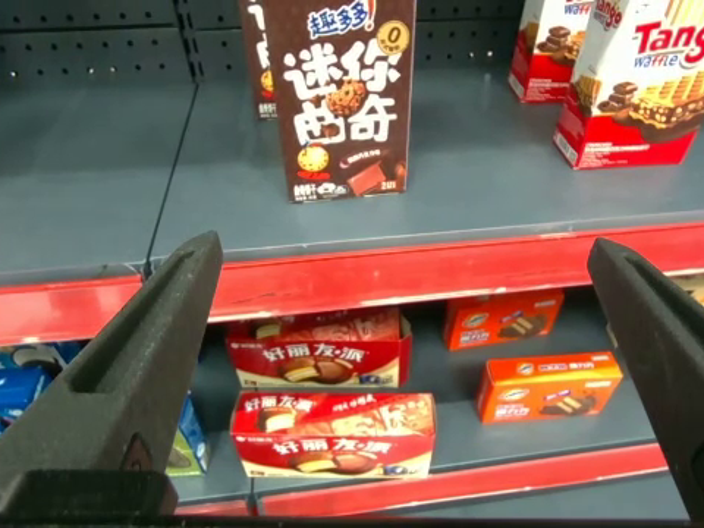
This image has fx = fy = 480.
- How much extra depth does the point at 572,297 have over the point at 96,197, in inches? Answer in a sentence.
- Relative to the camera, the point at 572,297 is deeper than the point at 96,197 by 17.5 in.
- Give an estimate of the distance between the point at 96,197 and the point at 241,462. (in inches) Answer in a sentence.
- As the crow flies, the point at 96,197 to the point at 241,462 is 16.5 in.
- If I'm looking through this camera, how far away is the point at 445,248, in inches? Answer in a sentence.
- The point at 445,248 sits 13.7 in from the camera.
